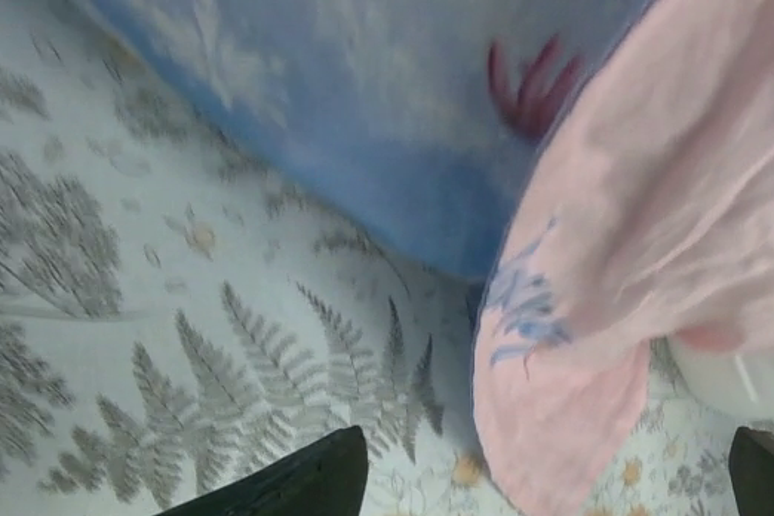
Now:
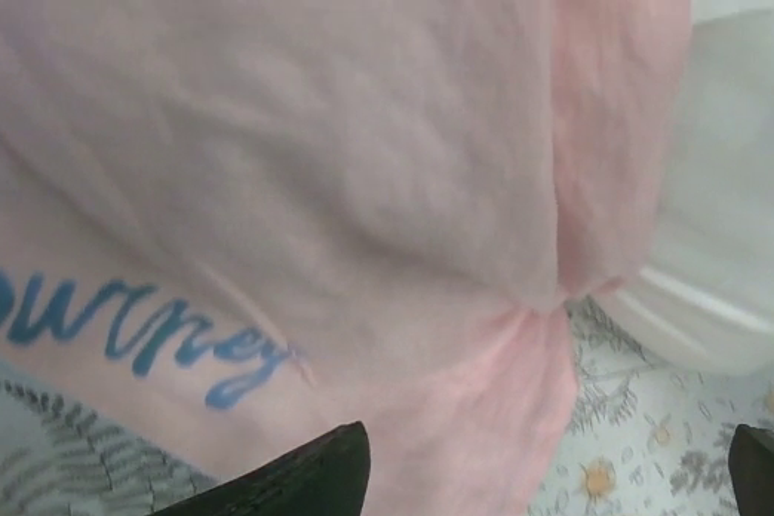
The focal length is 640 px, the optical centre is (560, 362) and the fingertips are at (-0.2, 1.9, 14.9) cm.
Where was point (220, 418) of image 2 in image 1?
[487, 374]
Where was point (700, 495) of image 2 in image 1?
[682, 499]
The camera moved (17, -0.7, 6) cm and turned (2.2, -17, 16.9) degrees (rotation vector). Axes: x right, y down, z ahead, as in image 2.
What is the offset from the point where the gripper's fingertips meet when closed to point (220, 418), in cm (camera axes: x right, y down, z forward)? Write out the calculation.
In image 1: (487, 374)
Lens distortion: small
Corrected for the turn = (487, 374) rotated by (-2.2, 17, -16.9) degrees = (686, 391)
Parallax in x = 686 - 220 = 466 px
Pixels from centre = 686 - 560 = 126 px
Depth = (focal length · move right - pixels from centre · move ahead) / parallax = (640 · 17 - 126 · 6) / 466 = (10880 - 756) / 466 = 10124 / 466 = 21.7 cm
Right of the camera ≈ -11.7 cm
Down from the camera ≈ 1.9 cm
Offset = (right, down, depth) - fingertips = (-11.7, 1.9, 21.7) - (-0.2, 1.9, 14.9) = (-11.5, 0.0, 6.8) cm
Between the fingers? no
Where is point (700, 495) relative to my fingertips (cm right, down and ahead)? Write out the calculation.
In image 1: (682, 499)
Lens distortion: small
Corrected for the turn = (682, 499) rotated by (-2.2, 17, -16.9) degrees = (942, 466)
Parallax in x = 942 - 700 = 242 px
Pixels from centre = 942 - 560 = 382 px
Depth = (focal length · move right - pixels from centre · move ahead) / parallax = (640 · 17 - 382 · 6) / 242 = (10880 - 2292) / 242 = 8588 / 242 = 35.5 cm
Right of the camera = (x - centre x) · depth / focal length = (700 - 560) · 35.5 / 640 = 7.8 cm
Down from the camera = (y - centre y) · depth / focal length = (495 - 362) · 35.5 / 640 = 7.4 cm
Offset = (right, down, depth) - fingertips = (7.8, 7.4, 35.5) - (-0.2, 1.9, 14.9) = (8.0, 5.5, 20.6) cm
Between the fingers? no
